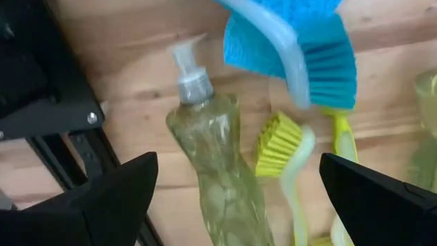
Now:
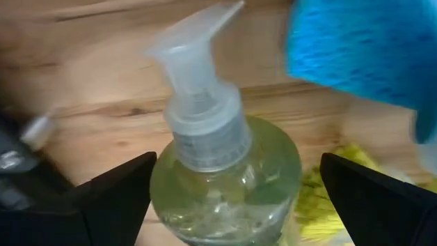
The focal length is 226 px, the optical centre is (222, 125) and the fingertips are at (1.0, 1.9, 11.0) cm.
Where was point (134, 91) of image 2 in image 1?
[158, 82]
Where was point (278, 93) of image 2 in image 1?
[229, 80]
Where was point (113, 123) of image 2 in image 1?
[142, 104]
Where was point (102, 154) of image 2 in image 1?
[133, 126]
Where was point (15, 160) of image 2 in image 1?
[94, 118]
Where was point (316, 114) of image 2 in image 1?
[252, 92]
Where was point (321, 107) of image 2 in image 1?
[254, 88]
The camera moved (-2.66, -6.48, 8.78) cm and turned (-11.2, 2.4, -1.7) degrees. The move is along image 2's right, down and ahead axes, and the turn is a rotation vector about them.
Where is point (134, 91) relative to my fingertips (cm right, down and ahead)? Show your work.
Same point in image 1: (158, 82)
Lens distortion: small
Corrected for the turn = (158, 82) rotated by (11.2, -2.4, 1.7) degrees = (145, 31)
Disparity in y = 31 - 91 = -60 px
Pixels from centre = 31 - 125 = -94 px
Depth = (focal length * move down - pixels from centre * move ahead) / disparity = (226 * (-6.48) - (-94) * 8.78) / (-60) = (-1464.48 - (-825.32)) / (-60) = -639.16 / (-60) = 10.7 cm
Right of the camera = (x - centre x) * depth / focal length = (134 - 222) * 10.7 / 226 = -4.2 cm
Down from the camera = (y - centre y) * depth / focal length = (91 - 125) * 10.7 / 226 = -1.6 cm
Offset = (right, down, depth) - fingertips = (-4.2, -1.6, 10.7) - (1.0, 1.9, 11.0) = (-5.2, -3.5, -0.3) cm
Between the fingers? no
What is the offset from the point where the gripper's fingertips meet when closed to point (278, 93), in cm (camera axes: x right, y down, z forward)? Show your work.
Same point in image 1: (229, 80)
Lens distortion: small
Corrected for the turn = (229, 80) rotated by (11.2, -2.4, 1.7) degrees = (222, 32)
Disparity in y = 32 - 93 = -61 px
Pixels from centre = 32 - 125 = -93 px
Depth = (focal length * move down - pixels from centre * move ahead) / disparity = (226 * (-6.48) - (-93) * 8.78) / (-61) = (-1464.48 - (-816.54)) / (-61) = -647.94 / (-61) = 10.6 cm
Right of the camera = (x - centre x) * depth / focal length = (278 - 222) * 10.6 / 226 = 2.6 cm
Down from the camera = (y - centre y) * depth / focal length = (93 - 125) * 10.6 / 226 = -1.5 cm
Offset = (right, down, depth) - fingertips = (2.6, -1.5, 10.6) - (1.0, 1.9, 11.0) = (1.6, -3.4, -0.4) cm
Between the fingers? no
